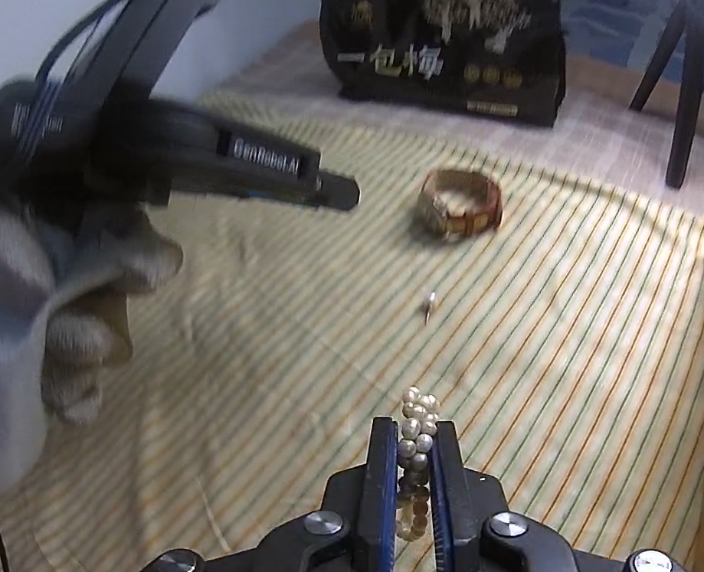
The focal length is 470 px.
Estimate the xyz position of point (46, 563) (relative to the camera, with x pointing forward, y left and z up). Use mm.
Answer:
(205, 193, -163)

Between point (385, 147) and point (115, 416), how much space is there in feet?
0.977

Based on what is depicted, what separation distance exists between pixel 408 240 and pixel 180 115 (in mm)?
212

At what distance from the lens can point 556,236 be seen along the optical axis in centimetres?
29.1

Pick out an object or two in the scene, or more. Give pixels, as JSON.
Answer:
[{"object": "pearl bracelet", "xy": [416, 431]}]

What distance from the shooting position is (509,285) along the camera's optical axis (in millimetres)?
274

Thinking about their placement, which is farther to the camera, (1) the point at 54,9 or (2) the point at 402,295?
(1) the point at 54,9

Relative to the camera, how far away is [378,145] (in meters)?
0.397

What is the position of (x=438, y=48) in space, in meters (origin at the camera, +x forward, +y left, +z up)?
(0.390, -0.074, 0.219)

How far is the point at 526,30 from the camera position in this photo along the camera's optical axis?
33.6 centimetres

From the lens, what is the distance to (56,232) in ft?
0.444

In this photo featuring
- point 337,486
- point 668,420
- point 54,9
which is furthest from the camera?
point 54,9

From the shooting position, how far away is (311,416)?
0.243m

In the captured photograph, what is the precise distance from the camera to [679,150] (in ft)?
1.008

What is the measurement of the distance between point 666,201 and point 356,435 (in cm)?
28.4

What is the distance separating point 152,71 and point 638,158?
37.4 centimetres

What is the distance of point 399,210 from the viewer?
338 mm

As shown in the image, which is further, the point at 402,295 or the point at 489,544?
the point at 402,295
